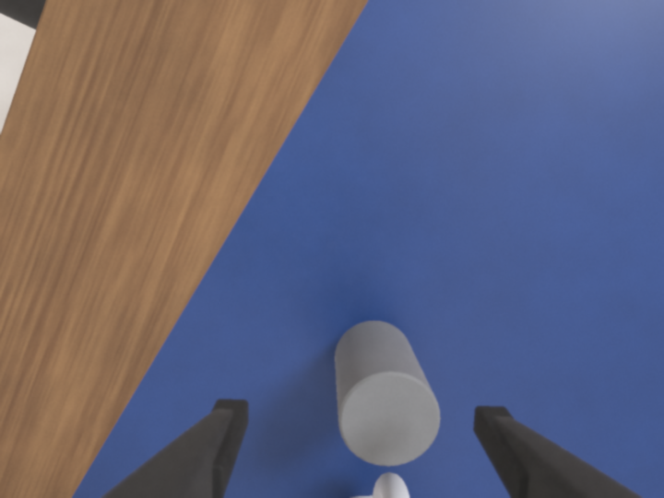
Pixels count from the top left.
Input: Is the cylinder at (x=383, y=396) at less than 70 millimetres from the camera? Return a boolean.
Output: false
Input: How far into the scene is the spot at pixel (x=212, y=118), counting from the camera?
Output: around 200 millimetres
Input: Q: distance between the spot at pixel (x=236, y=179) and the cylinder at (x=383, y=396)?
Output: around 106 millimetres
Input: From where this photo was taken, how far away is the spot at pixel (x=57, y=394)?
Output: around 219 millimetres
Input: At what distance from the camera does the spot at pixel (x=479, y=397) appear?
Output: around 222 millimetres
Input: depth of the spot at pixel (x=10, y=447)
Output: around 223 millimetres
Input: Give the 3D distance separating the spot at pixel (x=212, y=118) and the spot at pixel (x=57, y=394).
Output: around 142 millimetres
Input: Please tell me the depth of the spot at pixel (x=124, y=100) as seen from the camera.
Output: around 198 millimetres
